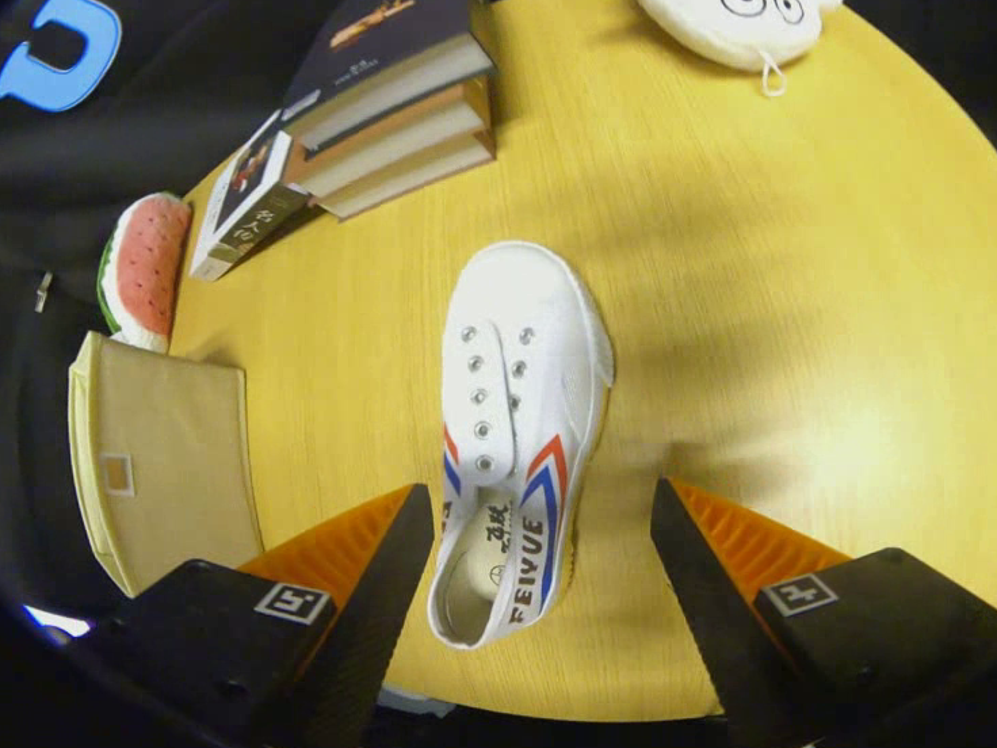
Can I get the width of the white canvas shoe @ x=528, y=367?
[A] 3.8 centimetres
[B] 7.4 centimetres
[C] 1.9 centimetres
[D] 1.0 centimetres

B

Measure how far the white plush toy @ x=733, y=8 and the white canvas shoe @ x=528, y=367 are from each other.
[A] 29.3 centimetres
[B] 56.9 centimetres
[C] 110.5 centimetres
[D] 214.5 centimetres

A

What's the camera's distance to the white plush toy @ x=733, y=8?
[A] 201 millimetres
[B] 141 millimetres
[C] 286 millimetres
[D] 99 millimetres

A

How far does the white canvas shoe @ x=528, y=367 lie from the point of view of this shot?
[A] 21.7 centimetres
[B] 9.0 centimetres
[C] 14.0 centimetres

A

